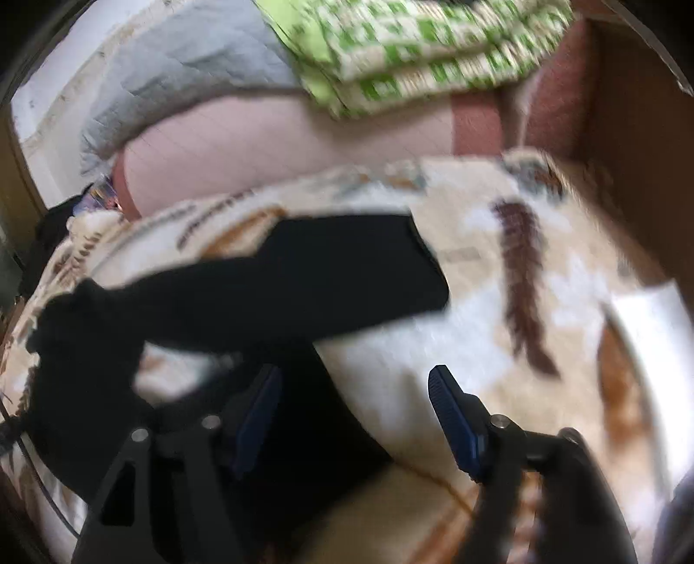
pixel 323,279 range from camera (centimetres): 20.0
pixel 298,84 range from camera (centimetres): 28.0
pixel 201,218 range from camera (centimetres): 32.3
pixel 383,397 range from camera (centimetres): 14.3
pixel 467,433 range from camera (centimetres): 7.0
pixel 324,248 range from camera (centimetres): 22.1
